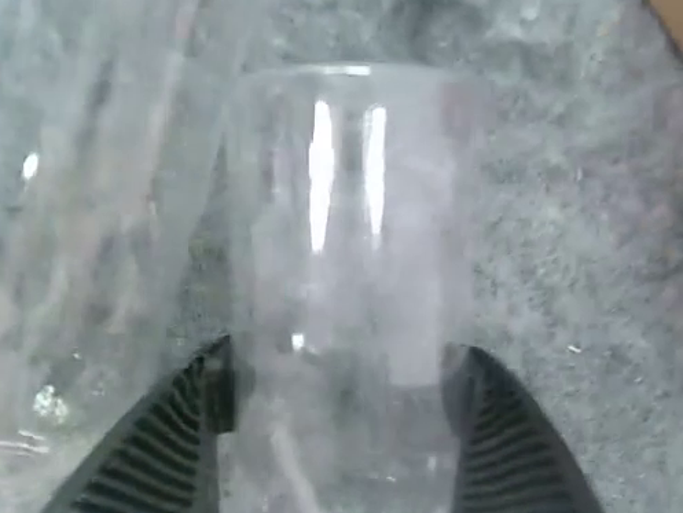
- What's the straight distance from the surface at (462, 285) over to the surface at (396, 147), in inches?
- My estimate is 1.3 in.
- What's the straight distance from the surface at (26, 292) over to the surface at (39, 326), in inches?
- My estimate is 0.3 in.
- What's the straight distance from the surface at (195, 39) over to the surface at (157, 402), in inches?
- My estimate is 2.9 in.
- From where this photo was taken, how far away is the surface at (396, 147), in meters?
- Around 0.121 m.
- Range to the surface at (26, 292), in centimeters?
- It's 13.3 cm away.
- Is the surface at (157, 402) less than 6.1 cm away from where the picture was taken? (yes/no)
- No
